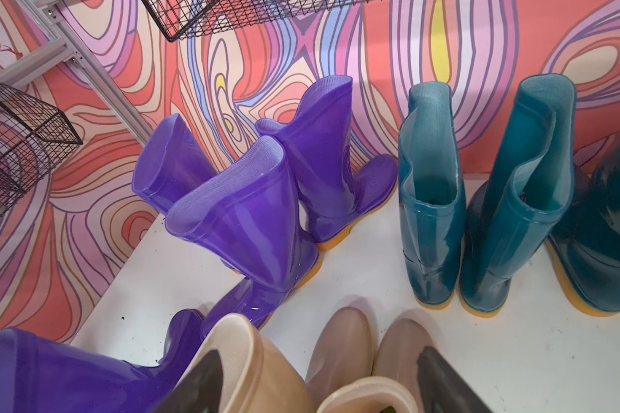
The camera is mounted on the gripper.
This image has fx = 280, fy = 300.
The straight-line distance between the gripper tips and the purple boot @ 341,196 is 0.382m.
The straight-line distance between the gripper tips and the teal boot @ 520,203 is 0.196m.
